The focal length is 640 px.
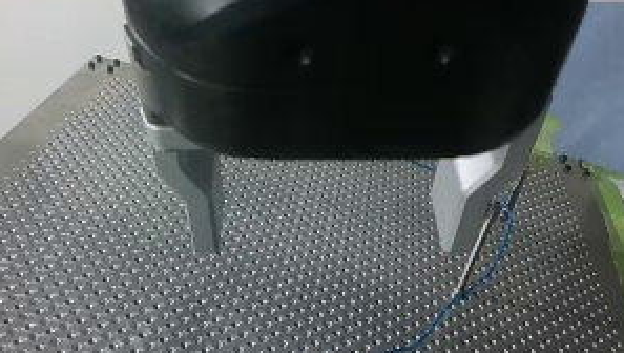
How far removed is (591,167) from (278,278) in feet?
2.003

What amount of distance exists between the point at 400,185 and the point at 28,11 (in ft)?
3.642

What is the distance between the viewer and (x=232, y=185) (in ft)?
2.681

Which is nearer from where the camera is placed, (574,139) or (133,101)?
(133,101)

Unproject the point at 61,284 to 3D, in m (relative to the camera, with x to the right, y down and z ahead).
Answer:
(-0.248, 0.107, 0.618)

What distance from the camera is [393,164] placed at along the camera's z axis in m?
0.936

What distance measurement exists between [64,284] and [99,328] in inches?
2.81

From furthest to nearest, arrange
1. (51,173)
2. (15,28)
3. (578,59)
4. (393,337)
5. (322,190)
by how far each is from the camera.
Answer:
(15,28), (578,59), (322,190), (51,173), (393,337)

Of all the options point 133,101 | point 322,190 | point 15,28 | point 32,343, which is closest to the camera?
point 32,343

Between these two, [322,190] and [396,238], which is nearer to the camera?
[396,238]

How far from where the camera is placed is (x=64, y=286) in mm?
615

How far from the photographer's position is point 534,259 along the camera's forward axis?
0.800m

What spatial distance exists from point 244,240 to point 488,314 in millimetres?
281

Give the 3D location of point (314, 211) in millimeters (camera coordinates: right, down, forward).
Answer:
(3, 44, 802)

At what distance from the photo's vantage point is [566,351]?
0.670 meters

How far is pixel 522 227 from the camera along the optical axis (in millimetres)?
857

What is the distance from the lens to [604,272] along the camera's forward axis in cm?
80.3

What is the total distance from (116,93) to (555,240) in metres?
0.661

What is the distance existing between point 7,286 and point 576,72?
111.8cm

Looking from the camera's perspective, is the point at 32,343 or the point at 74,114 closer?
the point at 32,343

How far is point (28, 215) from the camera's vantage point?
694mm

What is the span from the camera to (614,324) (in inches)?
28.42

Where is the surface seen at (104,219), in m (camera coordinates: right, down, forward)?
(-0.236, 0.049, 0.713)
